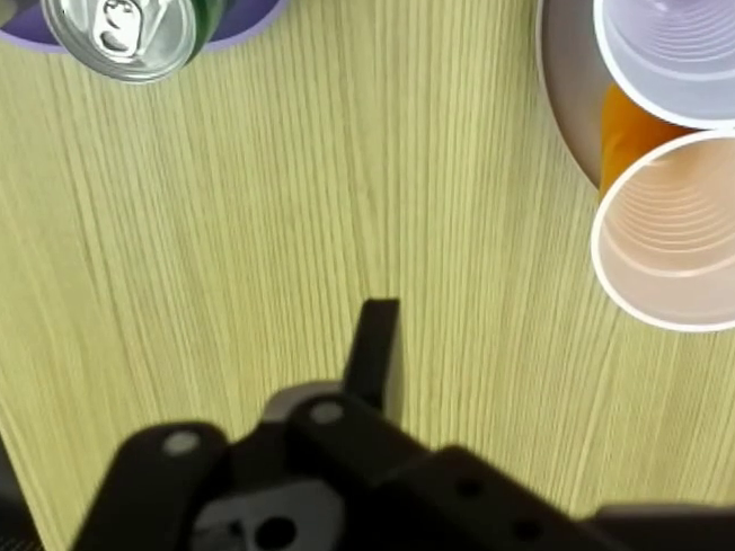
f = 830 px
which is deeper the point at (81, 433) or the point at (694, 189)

the point at (81, 433)

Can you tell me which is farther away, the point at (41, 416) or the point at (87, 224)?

the point at (41, 416)

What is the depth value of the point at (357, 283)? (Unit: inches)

19.2 in

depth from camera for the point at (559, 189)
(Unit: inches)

17.1 in

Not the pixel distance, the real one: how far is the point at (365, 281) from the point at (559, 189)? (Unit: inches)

5.0 in

